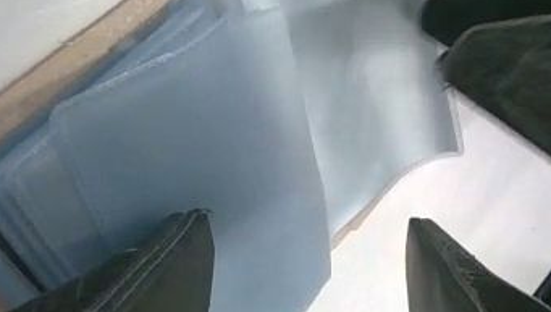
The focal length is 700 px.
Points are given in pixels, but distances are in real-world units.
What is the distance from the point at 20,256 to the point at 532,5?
140mm

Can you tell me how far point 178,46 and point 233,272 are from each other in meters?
0.058

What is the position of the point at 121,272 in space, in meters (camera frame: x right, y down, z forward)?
(-0.023, 0.017, 0.107)

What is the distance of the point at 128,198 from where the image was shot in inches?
5.73

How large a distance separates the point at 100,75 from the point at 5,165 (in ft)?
0.085

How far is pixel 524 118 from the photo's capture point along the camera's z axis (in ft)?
0.458

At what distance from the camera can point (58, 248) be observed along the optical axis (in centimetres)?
13.9

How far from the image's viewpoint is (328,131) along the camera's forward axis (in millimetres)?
195

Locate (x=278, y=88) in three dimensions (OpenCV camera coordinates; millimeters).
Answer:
(1, -16, 167)

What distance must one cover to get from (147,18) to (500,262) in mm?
256

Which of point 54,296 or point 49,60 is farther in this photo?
point 49,60

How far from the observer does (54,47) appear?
13.8 centimetres

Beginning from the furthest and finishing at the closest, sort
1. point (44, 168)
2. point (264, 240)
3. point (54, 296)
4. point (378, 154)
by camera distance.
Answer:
point (378, 154) → point (264, 240) → point (44, 168) → point (54, 296)

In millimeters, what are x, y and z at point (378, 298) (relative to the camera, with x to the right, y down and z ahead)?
(39, 53, 260)

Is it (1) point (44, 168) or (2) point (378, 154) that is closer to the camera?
(1) point (44, 168)

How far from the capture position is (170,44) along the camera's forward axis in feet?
0.481

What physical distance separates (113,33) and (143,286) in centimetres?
6.5

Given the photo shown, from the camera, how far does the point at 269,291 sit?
185 millimetres

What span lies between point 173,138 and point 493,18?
95 mm

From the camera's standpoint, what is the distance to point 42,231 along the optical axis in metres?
0.136

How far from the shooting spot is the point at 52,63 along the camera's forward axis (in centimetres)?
13.8

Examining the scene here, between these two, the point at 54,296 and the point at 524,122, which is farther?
the point at 524,122

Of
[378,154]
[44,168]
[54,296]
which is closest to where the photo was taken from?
[54,296]
